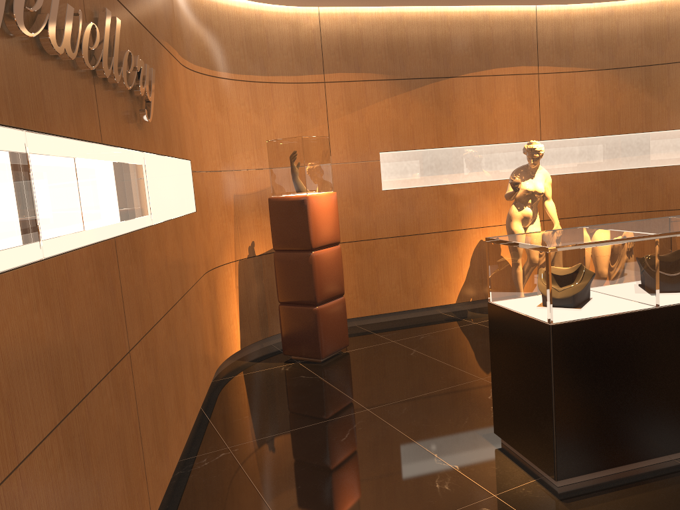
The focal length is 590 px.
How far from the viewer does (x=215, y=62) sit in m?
5.25

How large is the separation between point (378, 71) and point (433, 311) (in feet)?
8.87

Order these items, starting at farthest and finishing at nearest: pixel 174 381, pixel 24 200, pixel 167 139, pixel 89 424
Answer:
1. pixel 167 139
2. pixel 174 381
3. pixel 89 424
4. pixel 24 200

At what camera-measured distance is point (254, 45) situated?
5641mm

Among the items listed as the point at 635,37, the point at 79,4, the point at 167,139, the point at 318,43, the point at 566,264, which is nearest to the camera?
the point at 79,4

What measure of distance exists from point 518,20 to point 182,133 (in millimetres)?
4157

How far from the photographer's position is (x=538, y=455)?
9.99 feet

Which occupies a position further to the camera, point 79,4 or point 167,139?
point 167,139

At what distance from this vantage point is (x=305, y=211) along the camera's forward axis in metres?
5.06

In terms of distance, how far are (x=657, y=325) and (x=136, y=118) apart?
2889 millimetres

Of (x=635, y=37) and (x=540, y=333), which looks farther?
(x=635, y=37)

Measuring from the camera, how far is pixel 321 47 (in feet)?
19.6

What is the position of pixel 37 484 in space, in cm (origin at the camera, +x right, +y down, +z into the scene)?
(-86, 65, 168)

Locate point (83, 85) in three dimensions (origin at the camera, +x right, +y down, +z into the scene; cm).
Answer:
(-102, -68, 235)

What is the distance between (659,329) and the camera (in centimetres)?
298

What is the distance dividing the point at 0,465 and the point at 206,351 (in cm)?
307

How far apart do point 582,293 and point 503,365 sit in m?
0.67

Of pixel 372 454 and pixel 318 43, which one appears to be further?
pixel 318 43

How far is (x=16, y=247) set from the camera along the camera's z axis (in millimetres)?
1687

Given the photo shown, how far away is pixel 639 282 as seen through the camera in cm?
292

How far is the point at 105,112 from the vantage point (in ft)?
8.51

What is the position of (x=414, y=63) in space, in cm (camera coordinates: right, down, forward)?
(79, -204, 626)

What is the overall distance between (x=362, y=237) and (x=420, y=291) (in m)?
0.91
